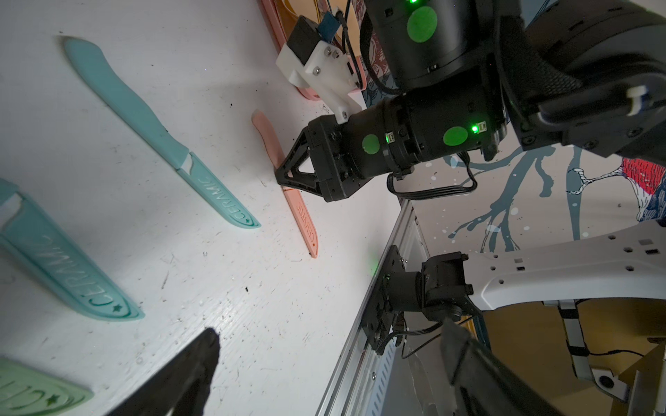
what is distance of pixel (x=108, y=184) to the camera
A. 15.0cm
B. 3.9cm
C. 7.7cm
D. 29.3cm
A.
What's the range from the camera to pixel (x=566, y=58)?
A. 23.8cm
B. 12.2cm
B.
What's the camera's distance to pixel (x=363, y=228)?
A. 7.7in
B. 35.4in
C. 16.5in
C.
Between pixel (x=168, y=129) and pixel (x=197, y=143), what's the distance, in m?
0.023m
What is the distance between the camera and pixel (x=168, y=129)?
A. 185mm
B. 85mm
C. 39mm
A.
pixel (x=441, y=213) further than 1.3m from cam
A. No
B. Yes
A.
